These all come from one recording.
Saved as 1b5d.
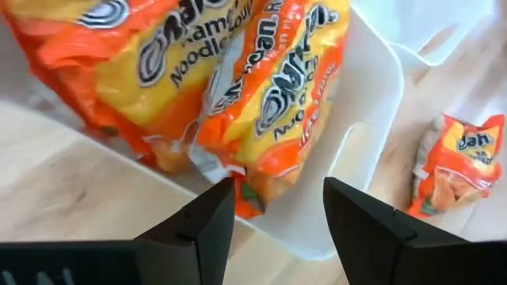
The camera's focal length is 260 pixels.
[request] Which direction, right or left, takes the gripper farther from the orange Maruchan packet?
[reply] left
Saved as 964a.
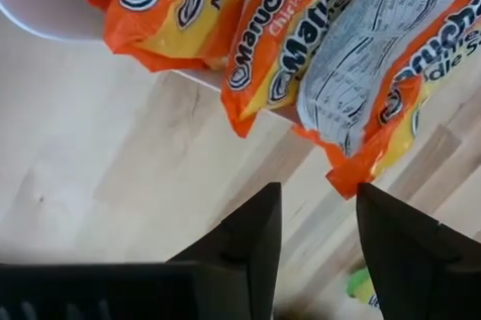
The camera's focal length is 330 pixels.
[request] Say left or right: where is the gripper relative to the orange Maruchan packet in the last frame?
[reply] left
